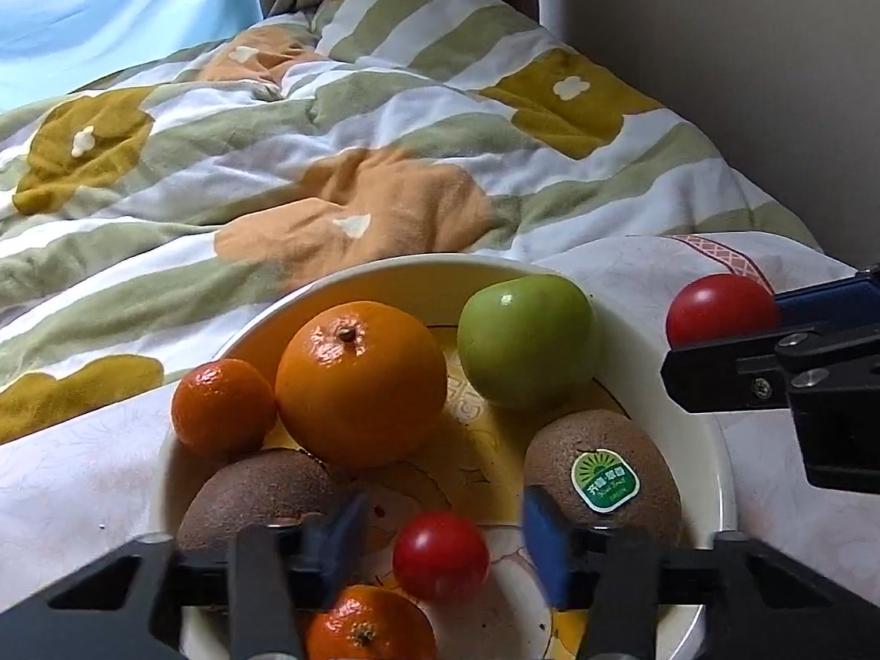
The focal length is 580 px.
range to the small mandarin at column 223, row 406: 186 millimetres.
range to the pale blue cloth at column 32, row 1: 847 millimetres.
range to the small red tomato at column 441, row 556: 172 millimetres.
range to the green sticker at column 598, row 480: 171 millimetres.
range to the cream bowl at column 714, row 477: 182 millimetres.
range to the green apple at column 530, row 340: 202 millimetres.
